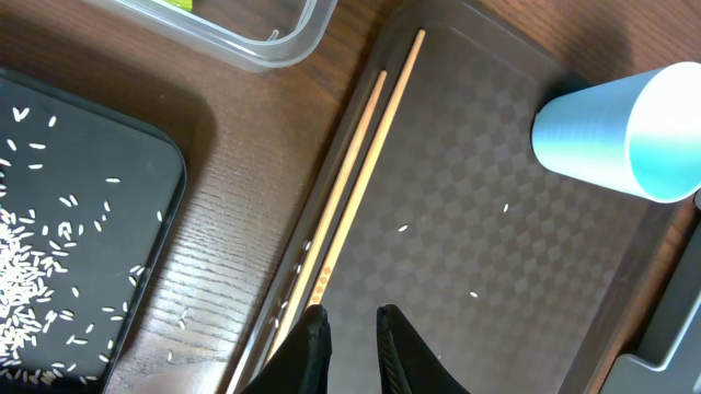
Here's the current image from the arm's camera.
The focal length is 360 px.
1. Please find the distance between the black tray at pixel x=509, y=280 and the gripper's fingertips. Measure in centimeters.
23.4 cm in a straight line.
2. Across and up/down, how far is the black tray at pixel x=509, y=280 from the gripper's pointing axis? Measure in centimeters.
Shift 12.8 cm to the right and 11.5 cm down.
